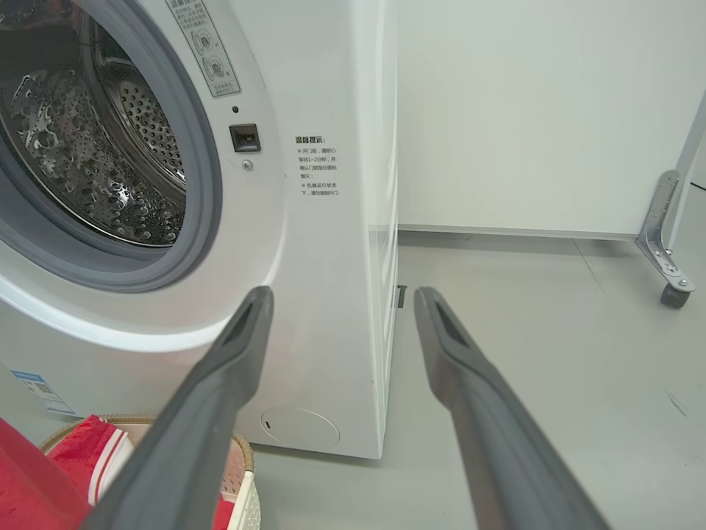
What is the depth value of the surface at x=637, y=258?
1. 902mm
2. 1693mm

1. 902mm

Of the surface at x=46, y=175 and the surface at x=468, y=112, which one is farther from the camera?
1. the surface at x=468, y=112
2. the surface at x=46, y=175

1. the surface at x=468, y=112

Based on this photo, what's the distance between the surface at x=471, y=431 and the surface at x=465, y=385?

9mm.

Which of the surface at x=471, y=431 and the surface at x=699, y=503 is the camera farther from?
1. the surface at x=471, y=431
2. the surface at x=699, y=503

2. the surface at x=699, y=503

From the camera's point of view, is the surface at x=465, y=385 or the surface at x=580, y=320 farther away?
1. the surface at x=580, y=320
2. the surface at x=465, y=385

1. the surface at x=580, y=320

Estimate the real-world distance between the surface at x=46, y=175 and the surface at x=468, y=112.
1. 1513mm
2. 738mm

2. 738mm

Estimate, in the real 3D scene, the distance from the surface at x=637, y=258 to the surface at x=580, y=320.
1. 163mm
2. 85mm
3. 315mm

3. 315mm

